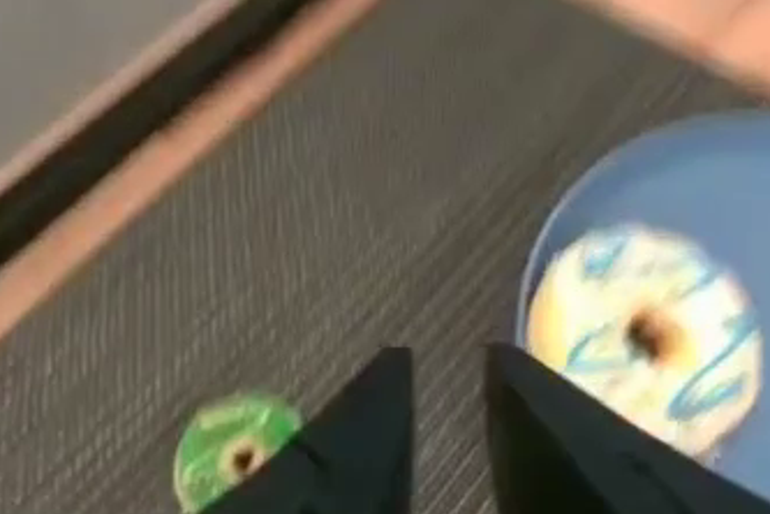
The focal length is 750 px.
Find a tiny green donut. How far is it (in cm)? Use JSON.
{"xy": [239, 429], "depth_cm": 27.2}
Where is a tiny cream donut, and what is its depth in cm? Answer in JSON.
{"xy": [641, 327], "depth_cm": 25.8}
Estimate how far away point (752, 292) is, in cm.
29.3
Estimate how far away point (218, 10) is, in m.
0.379
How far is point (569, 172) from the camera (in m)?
0.332
